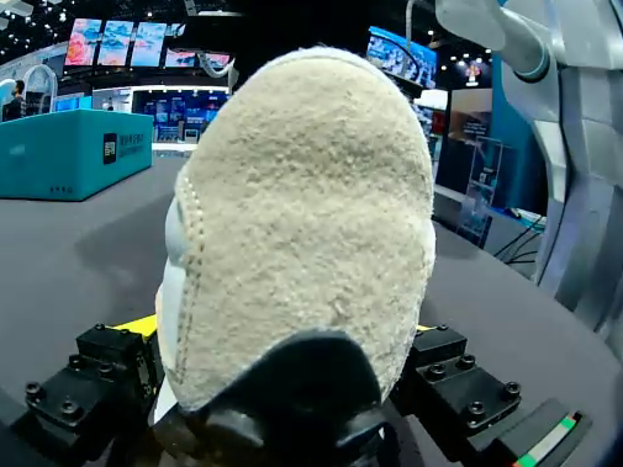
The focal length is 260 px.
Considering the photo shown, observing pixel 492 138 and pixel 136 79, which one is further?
pixel 136 79

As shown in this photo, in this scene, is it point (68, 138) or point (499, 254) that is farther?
point (499, 254)

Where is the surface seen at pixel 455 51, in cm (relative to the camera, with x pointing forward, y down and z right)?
(316.9, -306.1, 261.6)

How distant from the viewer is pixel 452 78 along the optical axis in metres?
3.388

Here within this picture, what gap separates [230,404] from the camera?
0.145ft

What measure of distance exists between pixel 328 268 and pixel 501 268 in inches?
14.00

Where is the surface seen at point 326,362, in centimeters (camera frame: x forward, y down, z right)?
(4.7, 2.5, 0.3)

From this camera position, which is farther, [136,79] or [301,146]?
[136,79]

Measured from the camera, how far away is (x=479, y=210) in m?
2.051

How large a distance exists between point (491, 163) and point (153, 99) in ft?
18.325

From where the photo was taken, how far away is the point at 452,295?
212 mm

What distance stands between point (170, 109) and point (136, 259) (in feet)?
17.687

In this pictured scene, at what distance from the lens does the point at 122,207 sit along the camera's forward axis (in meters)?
0.284

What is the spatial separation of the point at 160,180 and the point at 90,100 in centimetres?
591.5

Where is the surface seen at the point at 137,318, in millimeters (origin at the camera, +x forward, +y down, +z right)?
(124, 53, -102)

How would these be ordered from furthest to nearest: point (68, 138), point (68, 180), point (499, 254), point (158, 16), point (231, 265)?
point (158, 16) → point (499, 254) → point (68, 180) → point (68, 138) → point (231, 265)

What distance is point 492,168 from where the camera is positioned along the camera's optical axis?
1.818 meters

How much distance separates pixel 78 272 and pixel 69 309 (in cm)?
4.9

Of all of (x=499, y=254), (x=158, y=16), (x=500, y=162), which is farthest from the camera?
(x=158, y=16)

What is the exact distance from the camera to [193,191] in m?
0.053

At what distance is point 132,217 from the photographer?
0.850ft

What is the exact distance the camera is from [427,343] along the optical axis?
0.076 m

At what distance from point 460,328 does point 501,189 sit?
2.276 meters
